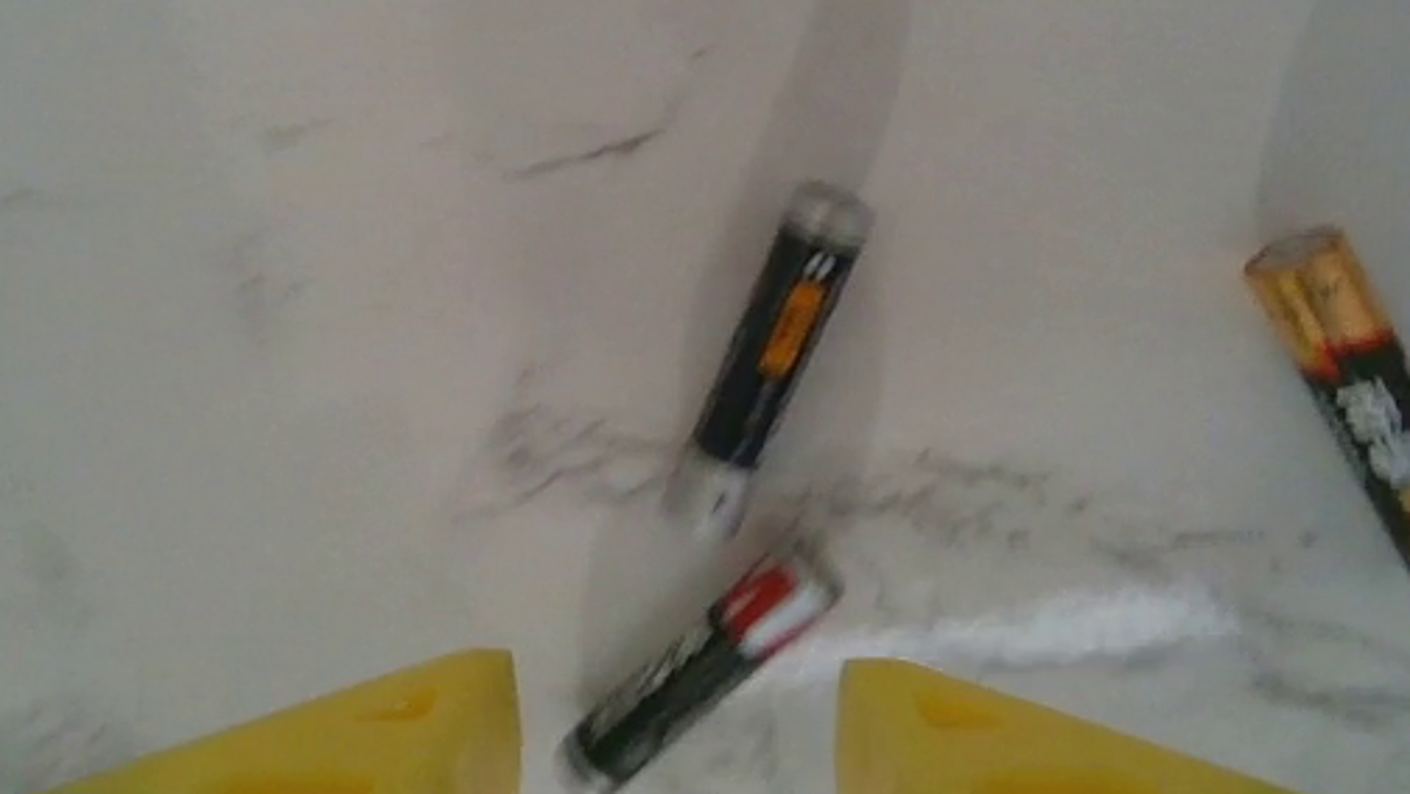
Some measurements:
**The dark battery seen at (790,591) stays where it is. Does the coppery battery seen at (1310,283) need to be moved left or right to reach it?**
left

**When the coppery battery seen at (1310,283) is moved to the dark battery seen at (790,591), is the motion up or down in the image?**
down

